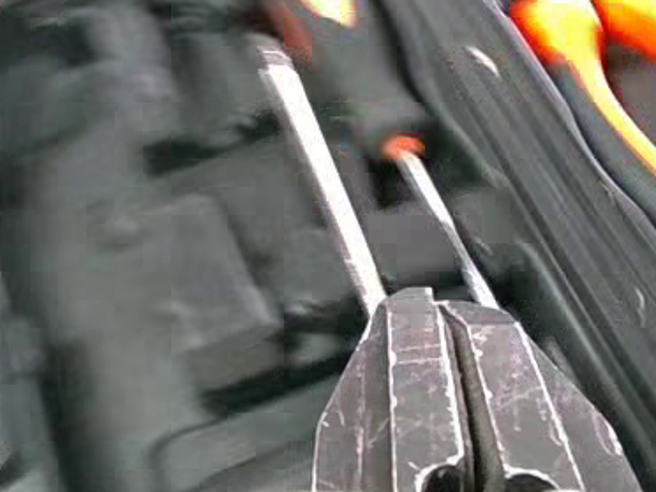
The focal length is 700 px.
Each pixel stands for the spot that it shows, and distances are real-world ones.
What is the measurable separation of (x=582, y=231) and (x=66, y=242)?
0.421ft

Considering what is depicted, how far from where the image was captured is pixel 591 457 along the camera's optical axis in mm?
62

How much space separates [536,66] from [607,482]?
13.7cm

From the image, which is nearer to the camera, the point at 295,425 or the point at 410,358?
the point at 410,358

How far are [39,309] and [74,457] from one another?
40 mm

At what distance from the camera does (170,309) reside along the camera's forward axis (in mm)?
163

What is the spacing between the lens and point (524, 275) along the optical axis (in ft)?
0.513

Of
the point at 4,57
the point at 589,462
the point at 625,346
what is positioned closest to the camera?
the point at 589,462

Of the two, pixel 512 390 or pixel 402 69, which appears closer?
pixel 512 390

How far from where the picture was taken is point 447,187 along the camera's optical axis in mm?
175

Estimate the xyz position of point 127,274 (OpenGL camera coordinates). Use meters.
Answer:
(-0.048, -0.007, -0.174)

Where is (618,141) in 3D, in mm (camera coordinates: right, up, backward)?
(69, 25, -164)

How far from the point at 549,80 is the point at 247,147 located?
0.080 m

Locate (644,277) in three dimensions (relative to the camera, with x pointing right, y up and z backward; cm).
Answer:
(6.7, -0.7, -14.4)

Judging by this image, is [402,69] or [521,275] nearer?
[521,275]

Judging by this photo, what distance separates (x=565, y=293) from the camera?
5.85 inches

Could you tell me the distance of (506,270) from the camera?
15.8 cm

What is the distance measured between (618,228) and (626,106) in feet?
0.143

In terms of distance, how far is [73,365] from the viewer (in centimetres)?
16.6

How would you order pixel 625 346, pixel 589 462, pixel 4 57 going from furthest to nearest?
pixel 4 57 → pixel 625 346 → pixel 589 462

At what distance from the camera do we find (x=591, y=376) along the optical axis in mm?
139

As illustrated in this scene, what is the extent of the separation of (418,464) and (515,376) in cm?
1.7

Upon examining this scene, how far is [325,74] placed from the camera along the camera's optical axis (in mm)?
191
